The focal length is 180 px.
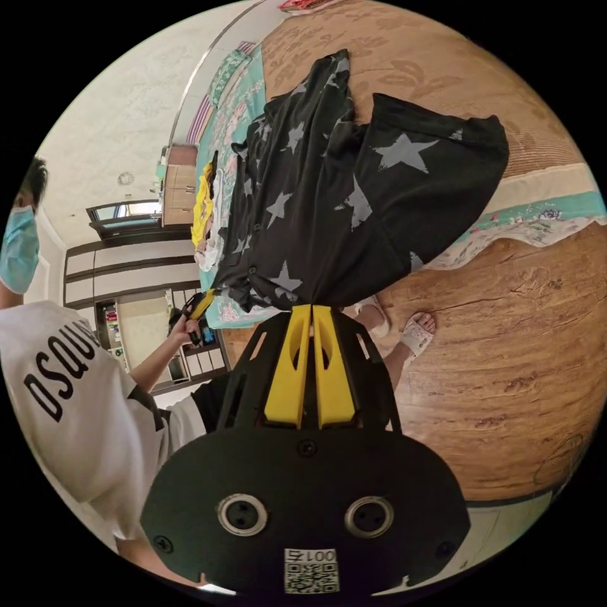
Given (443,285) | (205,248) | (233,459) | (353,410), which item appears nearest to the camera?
(233,459)

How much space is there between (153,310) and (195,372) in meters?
1.331

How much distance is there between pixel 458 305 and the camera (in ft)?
1.760

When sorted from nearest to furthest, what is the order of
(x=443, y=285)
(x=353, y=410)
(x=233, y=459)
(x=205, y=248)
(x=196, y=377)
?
(x=233, y=459), (x=353, y=410), (x=443, y=285), (x=205, y=248), (x=196, y=377)

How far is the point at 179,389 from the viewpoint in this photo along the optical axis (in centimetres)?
229.3

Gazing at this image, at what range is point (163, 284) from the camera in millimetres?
2353

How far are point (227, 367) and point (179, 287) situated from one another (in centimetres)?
159.9

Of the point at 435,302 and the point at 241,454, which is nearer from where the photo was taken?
the point at 241,454

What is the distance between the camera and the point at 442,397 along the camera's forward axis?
2.007 feet

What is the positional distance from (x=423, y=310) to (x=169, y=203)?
8.186ft

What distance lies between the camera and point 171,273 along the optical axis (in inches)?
96.58

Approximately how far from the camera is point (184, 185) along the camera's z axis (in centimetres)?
132.1

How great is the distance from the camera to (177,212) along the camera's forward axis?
1.665m

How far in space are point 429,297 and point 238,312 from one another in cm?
74.8

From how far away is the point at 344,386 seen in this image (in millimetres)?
68

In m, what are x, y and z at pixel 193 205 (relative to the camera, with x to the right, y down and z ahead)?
(-1.344, -1.236, 1.678)

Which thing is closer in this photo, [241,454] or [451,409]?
[241,454]

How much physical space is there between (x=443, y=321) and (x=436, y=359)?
0.566 feet

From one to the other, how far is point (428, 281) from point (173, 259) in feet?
11.136

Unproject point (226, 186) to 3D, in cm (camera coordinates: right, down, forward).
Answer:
(-31.1, -48.2, 56.3)

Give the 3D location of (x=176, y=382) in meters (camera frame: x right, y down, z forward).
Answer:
(-2.119, 1.218, 2.336)

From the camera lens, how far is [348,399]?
2.51 inches
